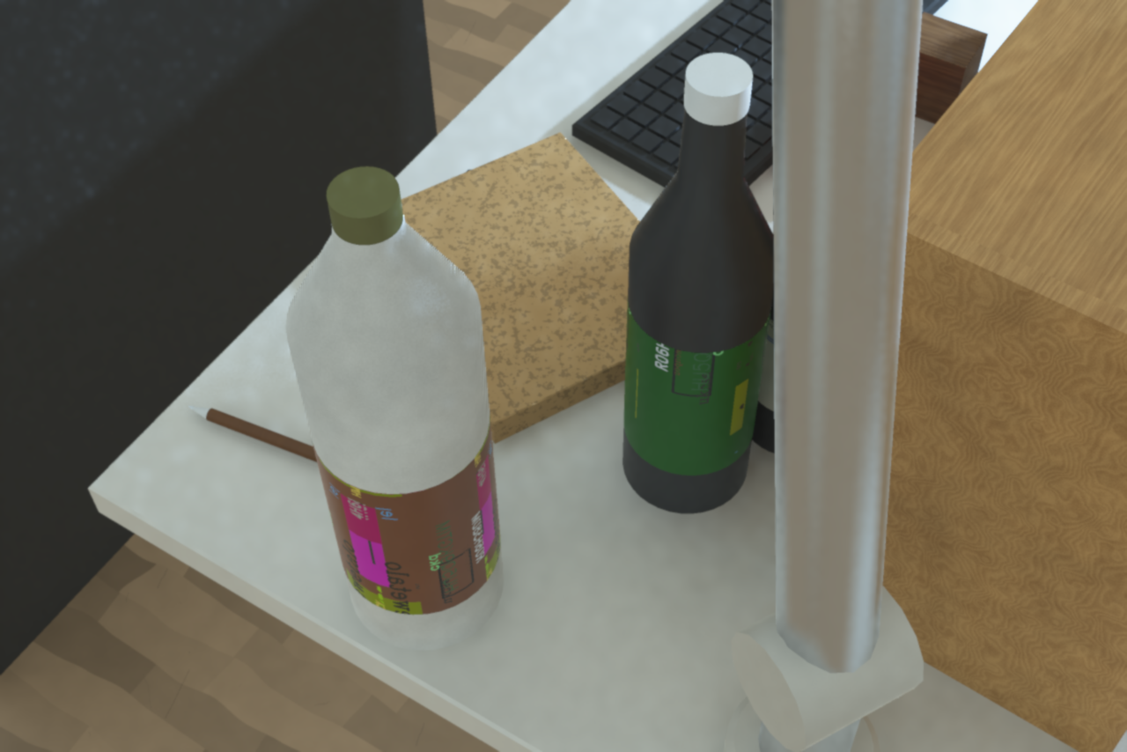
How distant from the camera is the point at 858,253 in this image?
0.497 meters

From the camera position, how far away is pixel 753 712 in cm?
76.6

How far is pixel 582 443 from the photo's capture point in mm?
916

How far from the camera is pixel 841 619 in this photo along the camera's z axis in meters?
0.628

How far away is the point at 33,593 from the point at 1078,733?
43.03 inches

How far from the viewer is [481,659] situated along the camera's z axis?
2.709 feet

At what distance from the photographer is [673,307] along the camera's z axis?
0.744 meters

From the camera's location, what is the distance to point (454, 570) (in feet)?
2.541

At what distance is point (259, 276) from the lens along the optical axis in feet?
5.349

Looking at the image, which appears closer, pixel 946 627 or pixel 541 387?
pixel 946 627

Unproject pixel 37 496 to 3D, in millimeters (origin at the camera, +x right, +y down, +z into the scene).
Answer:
(-512, 117, 1455)

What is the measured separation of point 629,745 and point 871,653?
7.29 inches

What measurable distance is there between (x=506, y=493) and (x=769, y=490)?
0.516ft

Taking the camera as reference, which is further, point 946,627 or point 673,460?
point 673,460

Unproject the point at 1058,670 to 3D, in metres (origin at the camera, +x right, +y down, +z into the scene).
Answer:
(0.249, 0.148, 0.750)

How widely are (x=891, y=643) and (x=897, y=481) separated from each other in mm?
95

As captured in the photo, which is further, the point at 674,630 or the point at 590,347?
the point at 590,347

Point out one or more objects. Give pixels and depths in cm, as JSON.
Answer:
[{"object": "box", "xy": [537, 275], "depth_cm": 97.4}]
